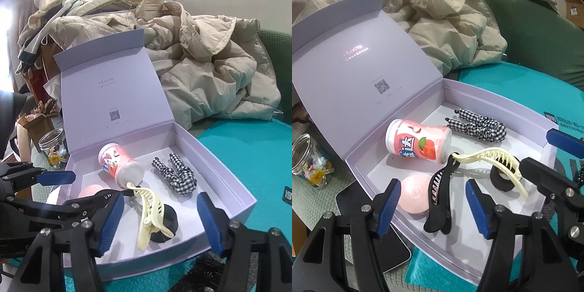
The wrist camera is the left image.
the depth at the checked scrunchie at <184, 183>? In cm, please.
18.8
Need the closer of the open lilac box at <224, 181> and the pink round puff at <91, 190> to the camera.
open lilac box
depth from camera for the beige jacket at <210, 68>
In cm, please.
32.2
